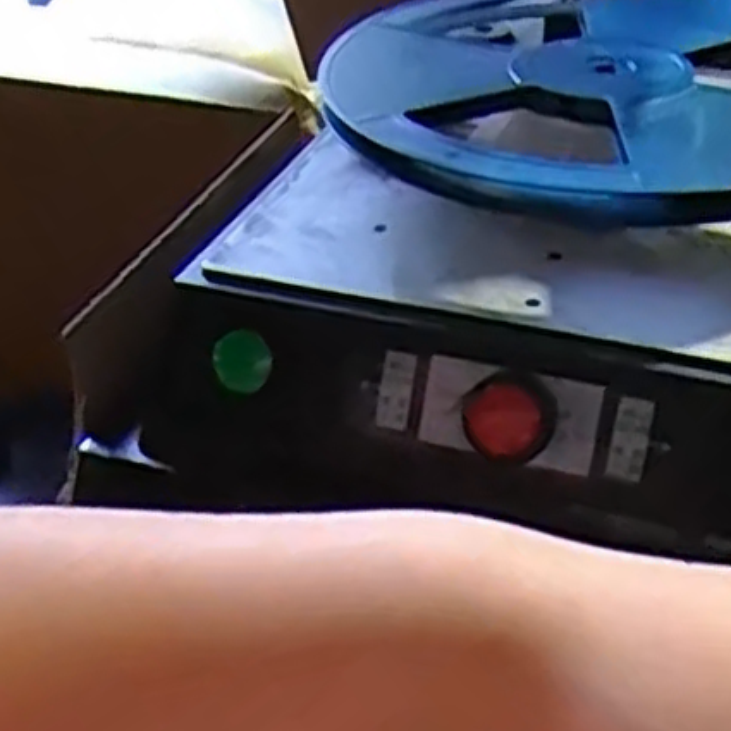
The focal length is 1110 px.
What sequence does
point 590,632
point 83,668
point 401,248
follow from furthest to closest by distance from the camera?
point 401,248 > point 83,668 > point 590,632

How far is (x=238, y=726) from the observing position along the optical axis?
0.225 m

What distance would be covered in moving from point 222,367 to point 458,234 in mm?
150

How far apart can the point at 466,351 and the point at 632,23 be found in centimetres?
28.4

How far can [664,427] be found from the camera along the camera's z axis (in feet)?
1.762

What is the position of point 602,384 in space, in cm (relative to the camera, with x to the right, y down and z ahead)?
(11.5, 0.9, 53.8)

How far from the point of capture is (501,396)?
554 mm

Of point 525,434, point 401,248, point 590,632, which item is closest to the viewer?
point 590,632

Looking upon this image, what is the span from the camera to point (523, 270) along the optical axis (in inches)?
23.22

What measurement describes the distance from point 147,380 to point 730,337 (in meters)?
0.312

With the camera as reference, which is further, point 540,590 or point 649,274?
point 649,274

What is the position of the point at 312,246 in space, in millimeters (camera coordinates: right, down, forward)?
(-30, -66, 621)

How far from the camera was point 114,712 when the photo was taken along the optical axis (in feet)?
0.744

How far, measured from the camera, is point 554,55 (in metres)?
0.645

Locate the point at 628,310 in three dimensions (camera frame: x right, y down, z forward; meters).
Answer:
(0.130, -0.027, 0.551)

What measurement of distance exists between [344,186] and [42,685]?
487 millimetres

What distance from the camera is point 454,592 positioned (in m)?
0.198

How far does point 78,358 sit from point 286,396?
0.404 ft

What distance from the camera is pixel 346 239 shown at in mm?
628

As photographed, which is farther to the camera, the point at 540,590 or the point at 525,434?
the point at 525,434

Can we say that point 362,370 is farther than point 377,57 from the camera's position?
No

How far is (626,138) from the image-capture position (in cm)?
56.8

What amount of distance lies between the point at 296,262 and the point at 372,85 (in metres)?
0.115
